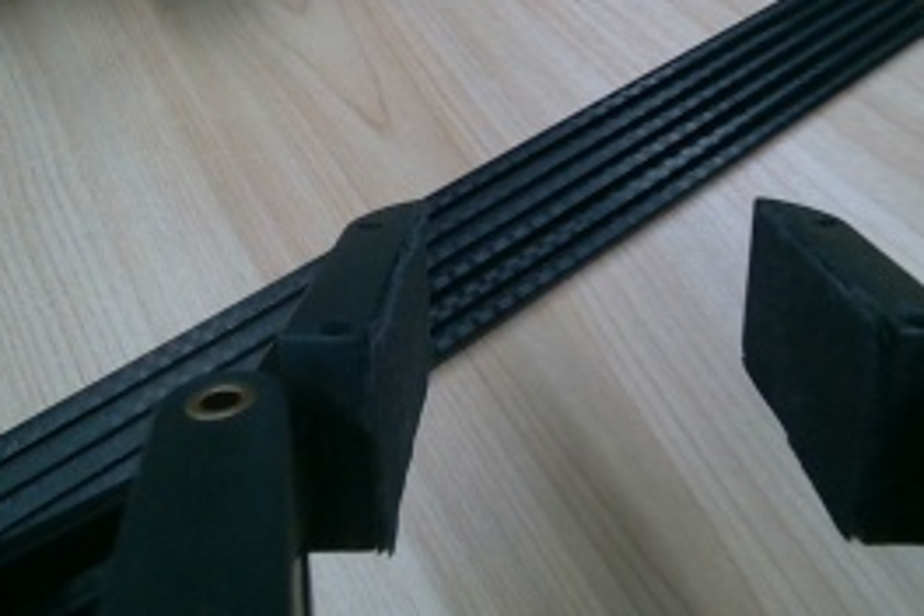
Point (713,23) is 0.0 centimeters above the table.
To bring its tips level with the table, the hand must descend 4.7 centimeters.
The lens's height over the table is 14.9 centimeters.
